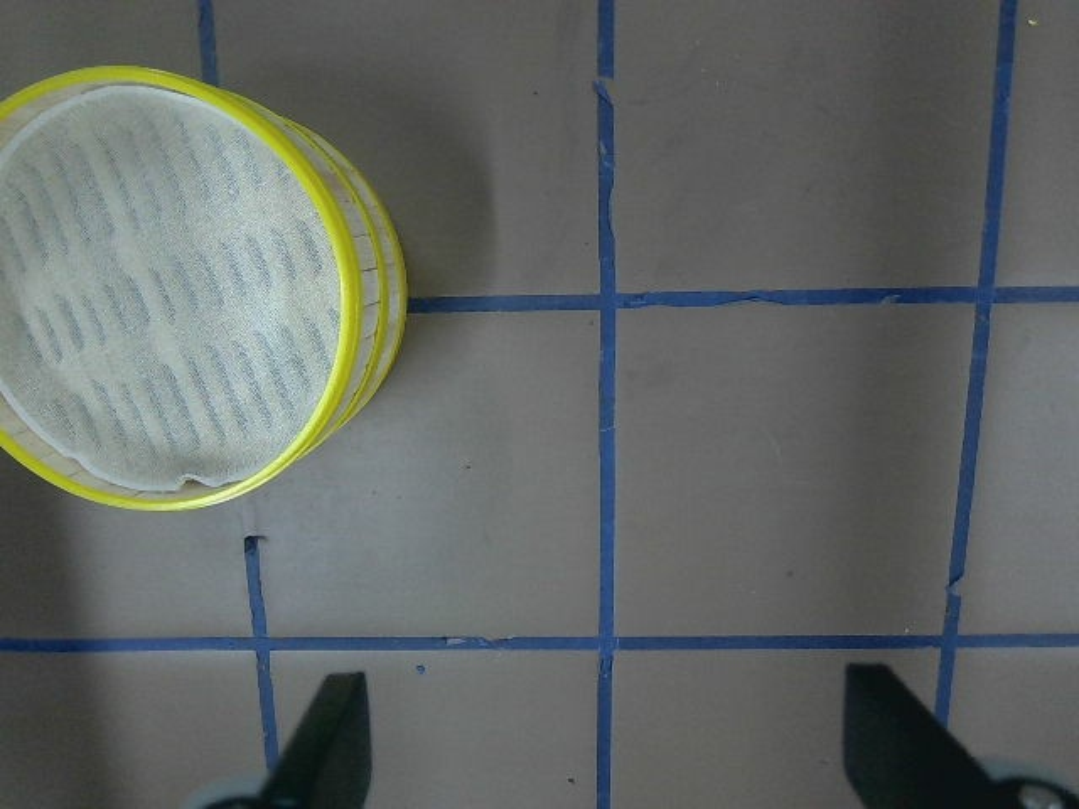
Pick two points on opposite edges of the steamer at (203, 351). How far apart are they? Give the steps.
True size ≈ 20.6 cm
Endpoints: (203, 85), (203, 506)
Apparent size = 506 - 85 = 421 px
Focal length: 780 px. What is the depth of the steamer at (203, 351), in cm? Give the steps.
Depth = focal length × true size / apparent size = 780 × 20.6 / 421 = 38.2 cm
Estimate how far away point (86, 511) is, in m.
0.53
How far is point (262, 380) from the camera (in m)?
0.42
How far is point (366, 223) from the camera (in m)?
0.41
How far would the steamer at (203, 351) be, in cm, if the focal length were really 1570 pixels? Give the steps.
Depth = focal length × true size / apparent size = 1570 × 20.6 / 421 = 76.8 cm
